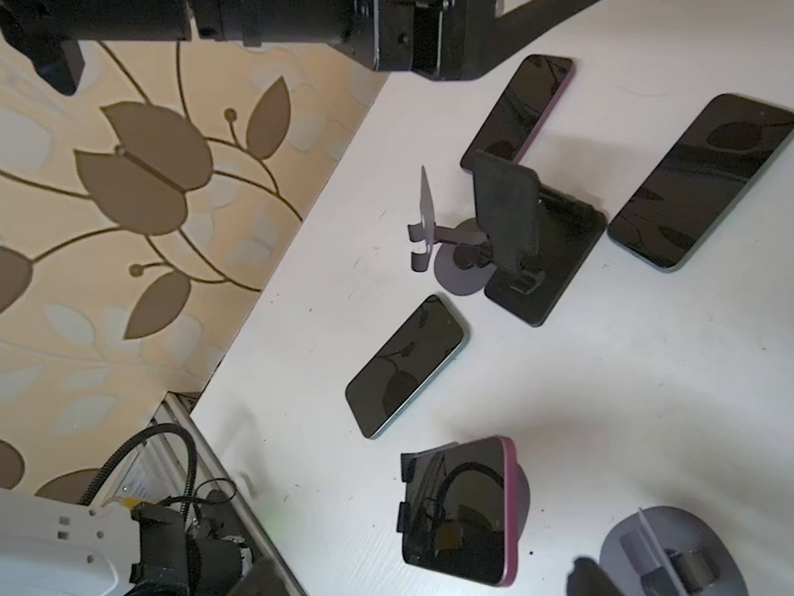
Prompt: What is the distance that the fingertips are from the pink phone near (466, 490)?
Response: about 19.1 cm

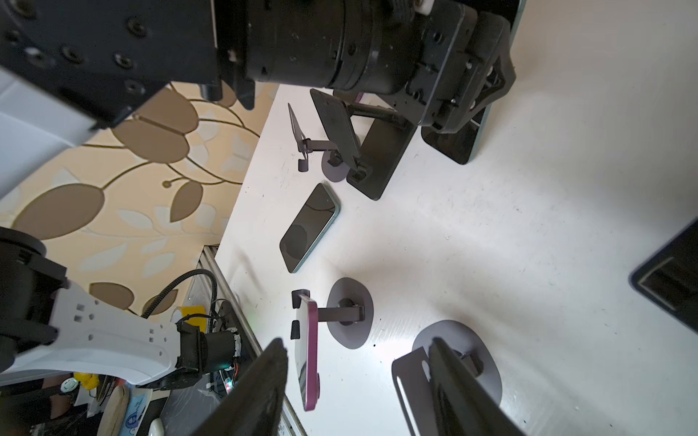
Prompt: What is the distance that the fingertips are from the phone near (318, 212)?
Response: about 31.7 cm

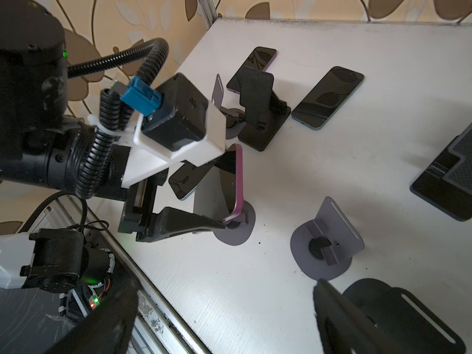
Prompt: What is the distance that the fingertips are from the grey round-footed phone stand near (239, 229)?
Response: about 28.2 cm

